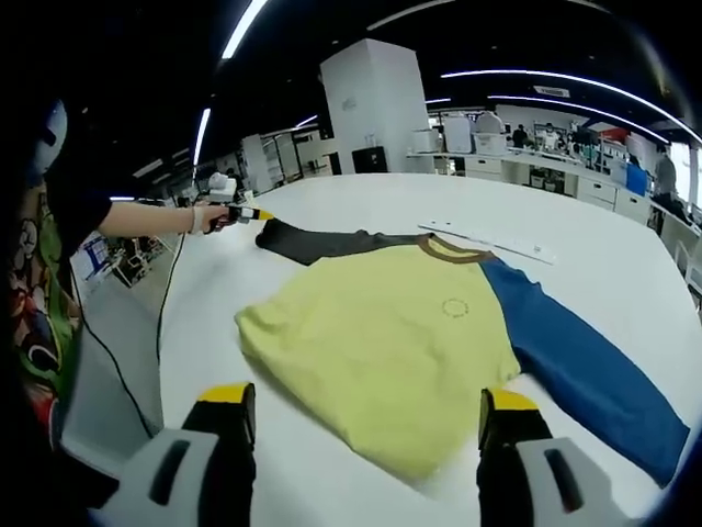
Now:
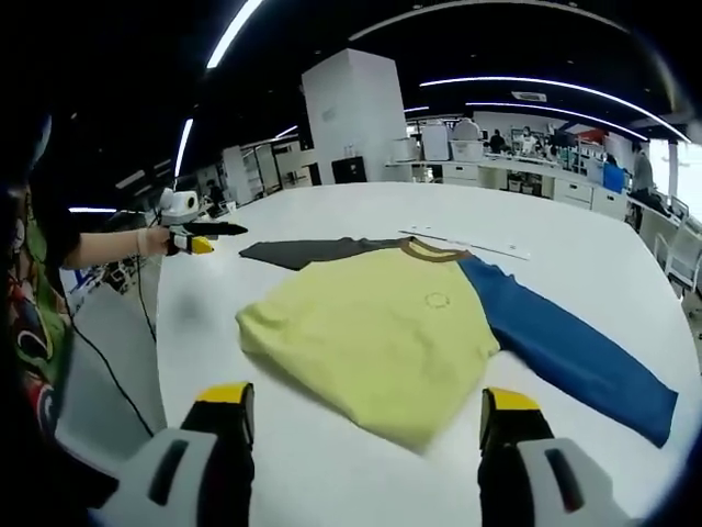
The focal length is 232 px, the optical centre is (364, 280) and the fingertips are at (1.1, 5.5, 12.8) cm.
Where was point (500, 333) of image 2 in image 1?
[521, 351]
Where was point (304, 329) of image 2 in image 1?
[306, 334]
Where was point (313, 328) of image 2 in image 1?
[316, 333]
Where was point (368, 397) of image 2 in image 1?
[366, 417]
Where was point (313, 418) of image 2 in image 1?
[305, 435]
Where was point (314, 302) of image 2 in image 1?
[319, 303]
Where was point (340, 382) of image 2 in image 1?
[338, 397]
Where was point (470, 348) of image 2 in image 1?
[486, 366]
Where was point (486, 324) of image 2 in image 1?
[507, 339]
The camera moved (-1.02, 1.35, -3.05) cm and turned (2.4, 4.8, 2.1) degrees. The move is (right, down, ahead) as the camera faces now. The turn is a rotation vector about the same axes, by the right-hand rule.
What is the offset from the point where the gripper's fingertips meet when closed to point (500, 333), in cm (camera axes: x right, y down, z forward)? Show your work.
In image 1: (521, 351)
Lens distortion: too large to triangulate
Depth by eye ≈ 22.0 cm
Right of the camera ≈ 15.1 cm
Down from the camera ≈ 5.9 cm
From the fingertips = (right, down, depth) − fingertips = (15.1, 5.9, 22.0) − (1.1, 5.5, 12.8) = (14.0, 0.4, 9.2) cm
Is that point where the fingertips would close? no
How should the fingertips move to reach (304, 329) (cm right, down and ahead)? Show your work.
In image 1: (306, 334)
Lens distortion: small
Corrected for the turn = (306, 334) rotated by (-2.4, -4.8, -2.1) degrees = (286, 348)
Shift in y = 348 − 329 = 19 px
Pixels from centre = 348 − 280 = 68 px
Depth = (focal length × move down − pixels from centre × move ahead) ÷ shift = (232 × 1.35 − 68 × (-3.05)) ÷ 19 = (313.2 − (-207.4)) ÷ 19 = 520.6 ÷ 19 = 27.4 cm
Right of the camera ≈ -7.3 cm
Down from the camera ≈ 6.1 cm
From the fingertips = (right, down, depth) − fingertips = (-7.3, 6.1, 27.4) − (1.1, 5.5, 12.8) = (-8.4, 0.6, 14.6) cm
Is that point where the fingertips would close? no
